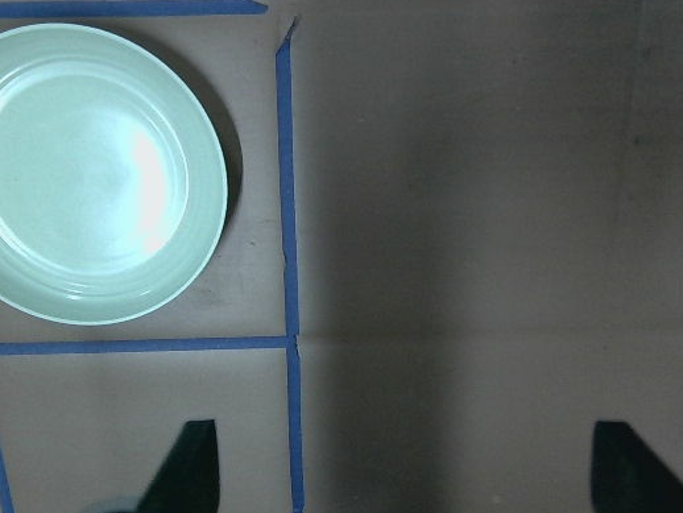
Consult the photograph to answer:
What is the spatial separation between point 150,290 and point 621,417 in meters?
0.38

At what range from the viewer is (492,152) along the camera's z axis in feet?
1.40

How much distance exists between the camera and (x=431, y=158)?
42.8cm

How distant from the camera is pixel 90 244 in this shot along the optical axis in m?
0.43

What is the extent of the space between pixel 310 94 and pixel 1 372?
31.4 centimetres

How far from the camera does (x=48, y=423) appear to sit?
0.48 meters

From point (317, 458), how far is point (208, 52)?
32.1 centimetres

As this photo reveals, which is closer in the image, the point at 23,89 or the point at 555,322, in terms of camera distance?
the point at 23,89

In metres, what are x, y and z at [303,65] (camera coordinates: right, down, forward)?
(-0.025, -0.128, 0.406)

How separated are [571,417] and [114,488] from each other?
1.224ft

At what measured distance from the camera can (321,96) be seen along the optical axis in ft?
1.35

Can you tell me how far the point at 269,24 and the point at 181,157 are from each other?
10.7 centimetres

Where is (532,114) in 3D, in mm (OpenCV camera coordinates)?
(132, -99, 420)

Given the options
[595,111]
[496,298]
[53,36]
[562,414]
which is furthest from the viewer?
[562,414]

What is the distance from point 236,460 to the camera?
497 millimetres

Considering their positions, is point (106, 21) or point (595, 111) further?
point (595, 111)

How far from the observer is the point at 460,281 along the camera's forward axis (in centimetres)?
45.5

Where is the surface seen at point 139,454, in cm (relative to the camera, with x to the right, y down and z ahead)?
(-16.2, 15.8, 49.3)

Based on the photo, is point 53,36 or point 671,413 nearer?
point 53,36

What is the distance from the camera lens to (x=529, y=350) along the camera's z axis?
0.47 meters

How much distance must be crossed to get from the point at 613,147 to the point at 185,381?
0.36m

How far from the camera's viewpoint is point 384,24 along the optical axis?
1.314ft

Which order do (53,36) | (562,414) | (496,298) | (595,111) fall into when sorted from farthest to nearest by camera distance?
1. (562,414)
2. (496,298)
3. (595,111)
4. (53,36)
